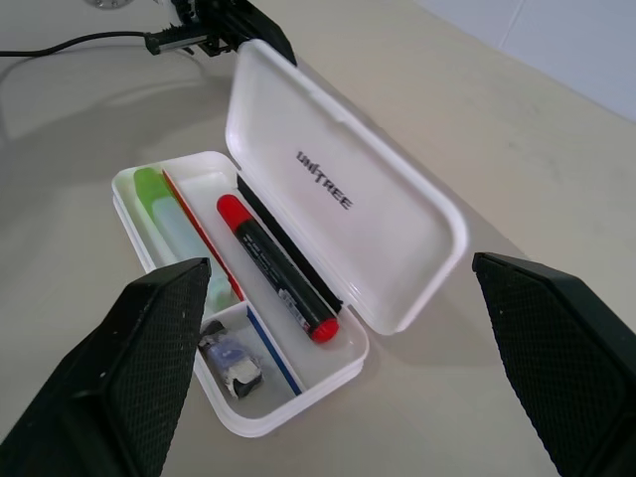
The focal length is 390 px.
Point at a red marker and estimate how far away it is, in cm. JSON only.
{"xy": [299, 297], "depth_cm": 21.6}
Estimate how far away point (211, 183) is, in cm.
28.2
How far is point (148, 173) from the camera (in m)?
0.251
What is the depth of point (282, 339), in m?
0.213
